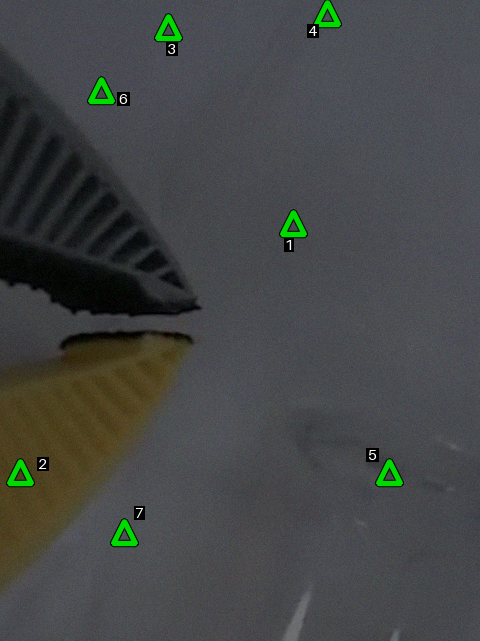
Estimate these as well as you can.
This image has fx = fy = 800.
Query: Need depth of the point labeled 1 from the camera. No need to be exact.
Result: 18cm
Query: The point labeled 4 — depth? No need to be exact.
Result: 22cm
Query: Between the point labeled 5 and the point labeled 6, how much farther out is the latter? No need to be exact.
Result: 7cm
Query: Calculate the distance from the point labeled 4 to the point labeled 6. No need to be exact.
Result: 6cm
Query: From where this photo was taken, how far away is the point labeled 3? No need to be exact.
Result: 22cm
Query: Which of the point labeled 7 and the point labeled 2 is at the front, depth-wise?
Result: The point labeled 2
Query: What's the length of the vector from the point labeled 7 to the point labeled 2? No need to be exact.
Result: 5cm
